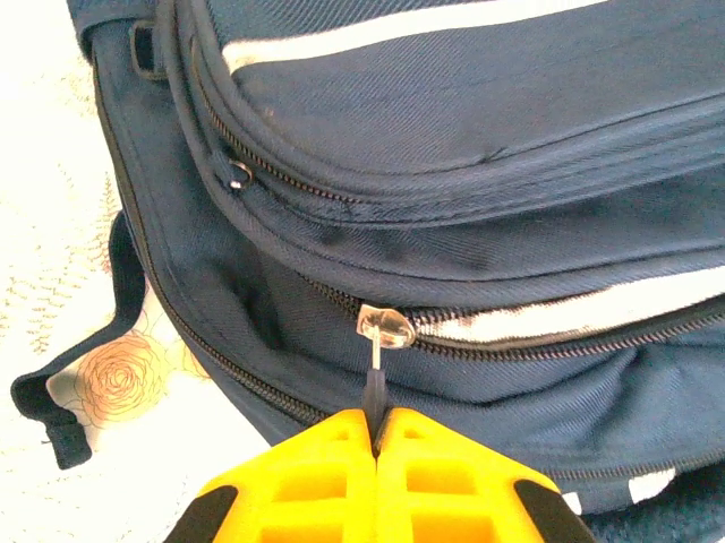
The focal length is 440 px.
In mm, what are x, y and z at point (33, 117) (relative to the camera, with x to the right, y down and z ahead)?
(-176, -82, 230)

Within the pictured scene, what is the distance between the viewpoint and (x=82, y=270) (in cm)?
21.0

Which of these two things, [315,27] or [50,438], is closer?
[315,27]

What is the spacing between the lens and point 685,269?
0.365 ft

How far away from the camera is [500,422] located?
0.424ft

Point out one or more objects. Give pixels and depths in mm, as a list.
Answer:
- silver zipper slider [386,325]: 115 mm

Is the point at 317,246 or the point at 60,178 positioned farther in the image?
the point at 60,178

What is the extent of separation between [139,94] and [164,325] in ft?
0.335

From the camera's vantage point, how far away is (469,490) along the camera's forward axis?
0.224 ft

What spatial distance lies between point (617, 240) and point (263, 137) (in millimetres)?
97

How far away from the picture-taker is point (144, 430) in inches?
7.62

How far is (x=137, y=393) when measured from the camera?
0.198 meters

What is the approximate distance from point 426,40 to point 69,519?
0.225 meters

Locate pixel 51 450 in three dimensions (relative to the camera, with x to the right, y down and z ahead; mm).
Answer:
(-135, 77, 187)

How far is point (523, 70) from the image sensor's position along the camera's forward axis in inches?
4.68

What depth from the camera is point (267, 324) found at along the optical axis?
141 millimetres

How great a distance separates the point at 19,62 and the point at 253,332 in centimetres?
22.6

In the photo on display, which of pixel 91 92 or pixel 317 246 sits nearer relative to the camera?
pixel 317 246
